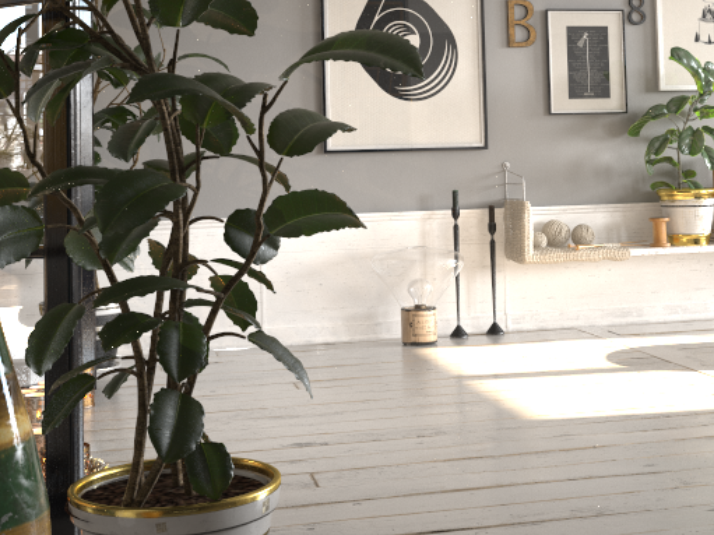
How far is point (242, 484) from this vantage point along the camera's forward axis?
2.29 meters

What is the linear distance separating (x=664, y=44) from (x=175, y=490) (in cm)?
459

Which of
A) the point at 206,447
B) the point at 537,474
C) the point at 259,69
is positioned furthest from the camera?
the point at 259,69

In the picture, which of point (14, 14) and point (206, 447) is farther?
point (14, 14)

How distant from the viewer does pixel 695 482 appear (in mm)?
3202

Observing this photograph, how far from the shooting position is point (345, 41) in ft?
6.50

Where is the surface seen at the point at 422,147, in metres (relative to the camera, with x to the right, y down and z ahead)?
(0.32, -0.58, 5.94)

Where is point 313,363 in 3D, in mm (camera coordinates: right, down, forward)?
(-177, 394, 5306)

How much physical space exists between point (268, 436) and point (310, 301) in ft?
6.60

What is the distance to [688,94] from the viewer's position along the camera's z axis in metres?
6.20

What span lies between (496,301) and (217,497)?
410 centimetres

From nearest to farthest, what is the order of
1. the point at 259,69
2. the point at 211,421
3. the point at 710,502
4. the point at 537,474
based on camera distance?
1. the point at 710,502
2. the point at 537,474
3. the point at 211,421
4. the point at 259,69

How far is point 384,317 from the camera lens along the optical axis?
19.7ft

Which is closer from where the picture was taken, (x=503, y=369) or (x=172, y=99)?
(x=172, y=99)

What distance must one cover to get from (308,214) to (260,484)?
1.70 ft

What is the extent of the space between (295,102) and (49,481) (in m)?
3.36

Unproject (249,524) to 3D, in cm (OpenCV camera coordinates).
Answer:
(-17, 42, 213)

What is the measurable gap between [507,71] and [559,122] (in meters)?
0.36

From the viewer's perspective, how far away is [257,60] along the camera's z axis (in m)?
5.79

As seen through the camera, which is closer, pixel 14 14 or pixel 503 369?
pixel 14 14

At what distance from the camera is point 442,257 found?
5.56 metres

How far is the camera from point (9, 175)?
234 centimetres

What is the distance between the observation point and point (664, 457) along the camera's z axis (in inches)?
137
